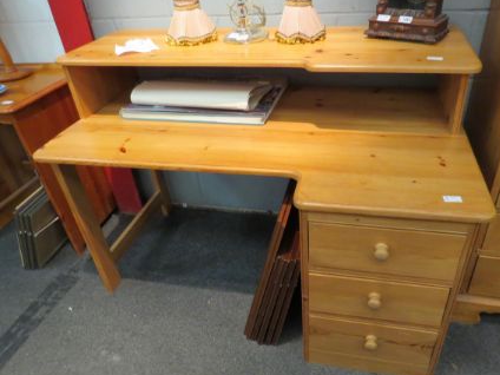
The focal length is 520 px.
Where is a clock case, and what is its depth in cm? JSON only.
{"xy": [405, 10], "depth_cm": 165.1}
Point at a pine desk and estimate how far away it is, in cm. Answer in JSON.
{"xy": [335, 172], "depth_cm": 145.1}
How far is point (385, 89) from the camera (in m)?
1.93
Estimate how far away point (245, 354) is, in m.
1.84
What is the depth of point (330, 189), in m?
1.39
